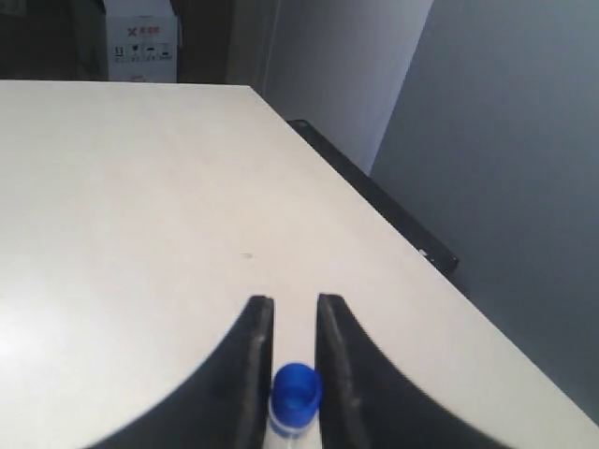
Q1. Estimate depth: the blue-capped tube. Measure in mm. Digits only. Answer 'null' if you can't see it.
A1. 103

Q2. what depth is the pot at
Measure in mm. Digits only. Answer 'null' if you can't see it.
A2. null

